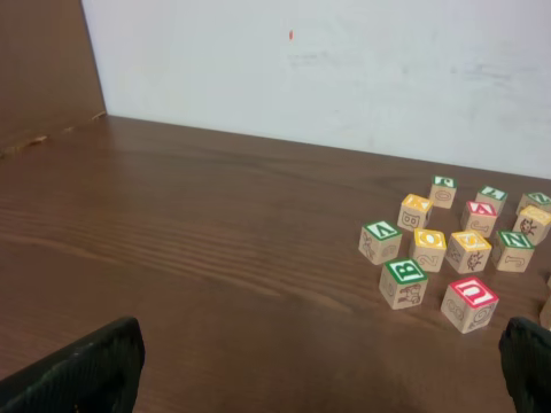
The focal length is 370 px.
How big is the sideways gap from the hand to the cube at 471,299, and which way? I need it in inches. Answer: 4.8 right
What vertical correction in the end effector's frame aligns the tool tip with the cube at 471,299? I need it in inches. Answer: 5.0 down
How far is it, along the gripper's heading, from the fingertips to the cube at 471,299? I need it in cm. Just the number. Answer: 16.6
